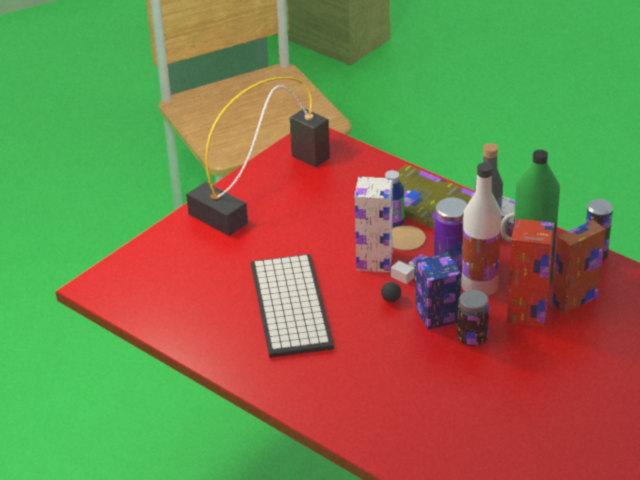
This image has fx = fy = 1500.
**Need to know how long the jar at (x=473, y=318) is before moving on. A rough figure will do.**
0.1 m.

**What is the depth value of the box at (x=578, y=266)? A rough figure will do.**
3.0 m.

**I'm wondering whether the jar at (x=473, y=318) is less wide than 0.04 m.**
No.

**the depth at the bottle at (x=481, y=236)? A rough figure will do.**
3.0 m.

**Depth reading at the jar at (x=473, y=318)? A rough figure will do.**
2.9 m.

